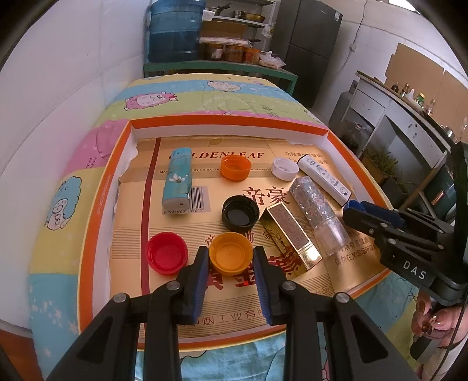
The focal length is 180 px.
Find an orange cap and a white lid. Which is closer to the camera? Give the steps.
Orange cap: at (231, 251), depth ~ 12.7 cm
White lid: at (285, 168), depth ~ 19.3 cm
Depths: 12.7 < 19.3
Closer: orange cap
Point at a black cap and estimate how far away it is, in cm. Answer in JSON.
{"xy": [241, 212], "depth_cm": 14.9}
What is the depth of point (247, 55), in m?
0.72
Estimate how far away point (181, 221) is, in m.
0.14
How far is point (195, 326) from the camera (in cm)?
9.8
